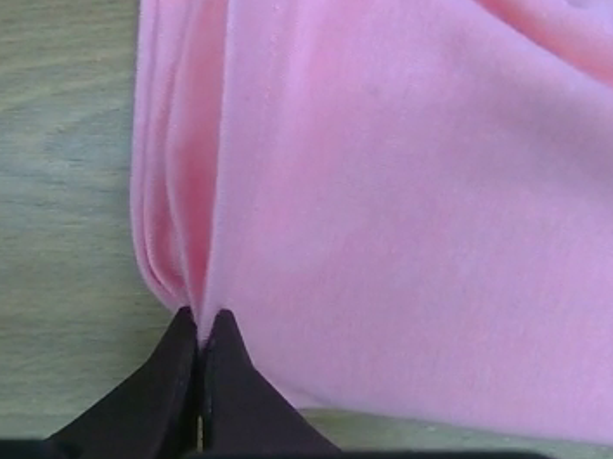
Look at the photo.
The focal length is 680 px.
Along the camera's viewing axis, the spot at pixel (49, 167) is 15.2 cm out.
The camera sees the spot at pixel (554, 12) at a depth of 15.5 cm.
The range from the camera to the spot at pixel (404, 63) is 15.5 cm.
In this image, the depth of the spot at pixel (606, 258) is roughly 16.4 cm.
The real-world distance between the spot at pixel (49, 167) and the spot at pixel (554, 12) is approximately 11.8 cm.
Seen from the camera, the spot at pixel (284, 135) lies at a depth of 15.6 cm.
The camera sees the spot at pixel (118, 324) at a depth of 15.6 cm.
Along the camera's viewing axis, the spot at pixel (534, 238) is 16.2 cm out.
